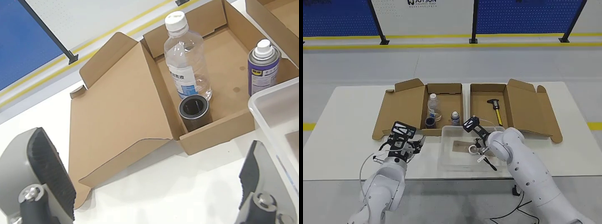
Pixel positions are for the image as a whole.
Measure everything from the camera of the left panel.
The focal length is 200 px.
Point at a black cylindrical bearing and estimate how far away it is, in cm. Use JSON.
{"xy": [196, 112], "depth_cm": 34.7}
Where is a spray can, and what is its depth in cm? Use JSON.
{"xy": [262, 65], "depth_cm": 29.2}
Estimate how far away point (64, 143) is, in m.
0.518
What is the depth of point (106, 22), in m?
2.314
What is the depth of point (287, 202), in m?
0.085
